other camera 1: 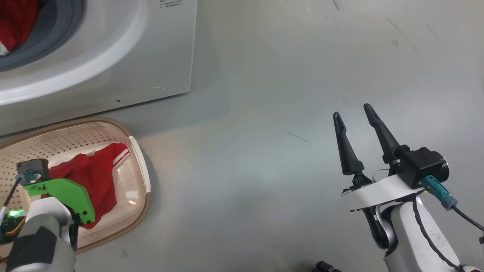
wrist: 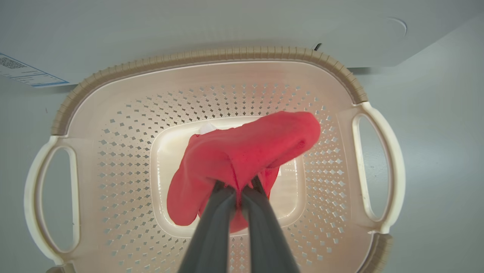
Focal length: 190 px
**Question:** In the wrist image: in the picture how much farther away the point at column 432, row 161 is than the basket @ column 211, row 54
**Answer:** Around 187 mm deeper.

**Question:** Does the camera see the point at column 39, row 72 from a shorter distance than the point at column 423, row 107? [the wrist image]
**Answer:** yes

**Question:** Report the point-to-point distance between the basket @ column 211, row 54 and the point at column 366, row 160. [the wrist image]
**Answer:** roughly 313 mm

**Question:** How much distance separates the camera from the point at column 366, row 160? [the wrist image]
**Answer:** Close to 321 mm.

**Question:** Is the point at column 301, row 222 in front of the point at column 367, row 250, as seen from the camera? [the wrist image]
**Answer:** no

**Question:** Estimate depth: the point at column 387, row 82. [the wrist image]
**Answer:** Its depth is about 320 mm.

